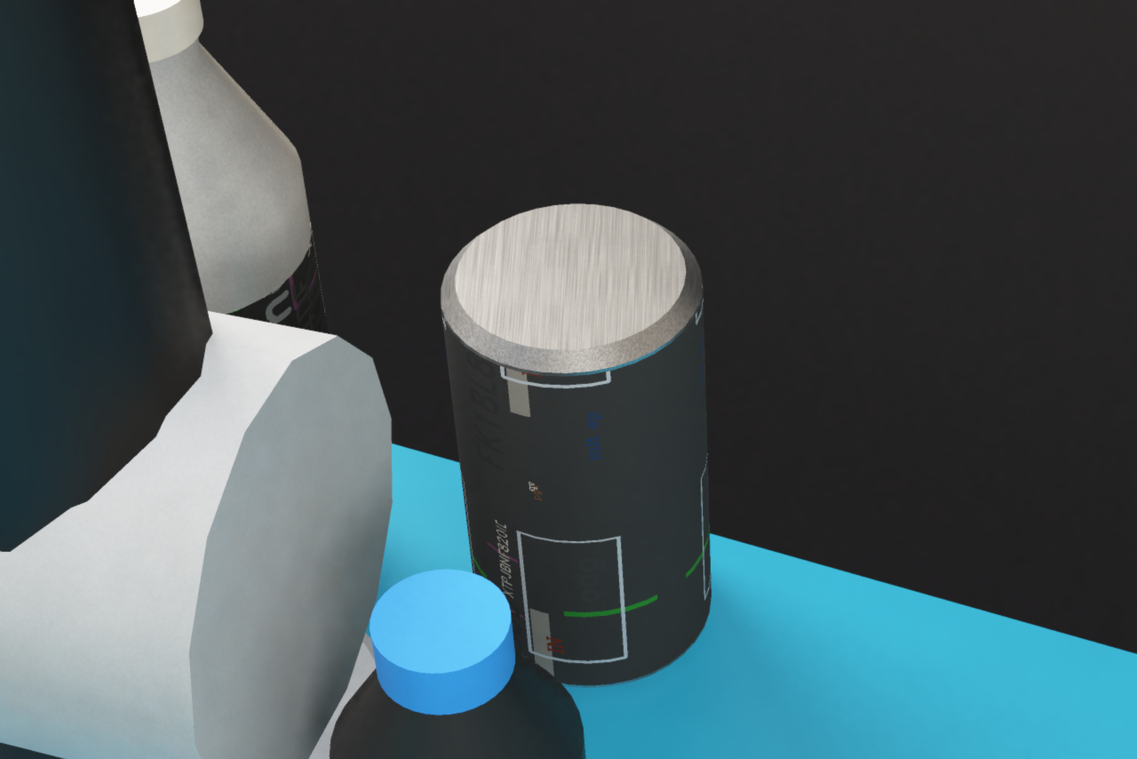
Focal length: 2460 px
Relative to the spot at pixel (113,65), how far back does the spot at pixel (783,470) sit?
73.3cm.
For the log: distance between the spot at pixel (1125,449) and the can at (584,435)?
54.2cm.
what is distance of the can at (584,435) to the camera
60.8cm.
Report the point-to-point distance between the spot at pixel (709,431) and the spot at pixel (98,661).
70.9cm.
does the camera sit more than 21cm from the spot at pixel (98,661)
Yes.
